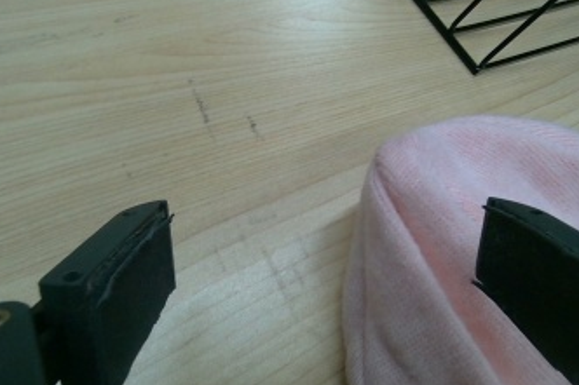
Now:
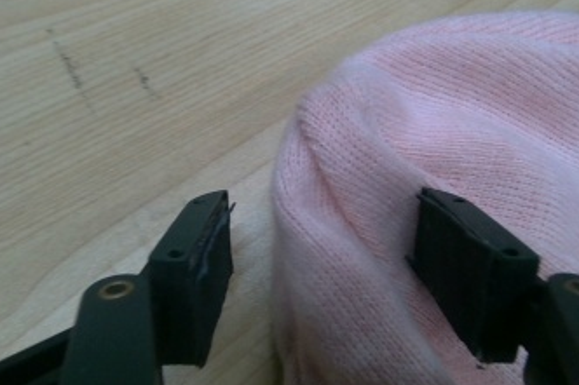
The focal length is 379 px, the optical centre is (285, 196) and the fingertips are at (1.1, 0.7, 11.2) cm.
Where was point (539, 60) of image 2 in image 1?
[544, 149]
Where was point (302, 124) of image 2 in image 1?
[379, 166]
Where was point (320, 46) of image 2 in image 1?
[379, 123]
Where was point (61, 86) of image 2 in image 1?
[194, 119]
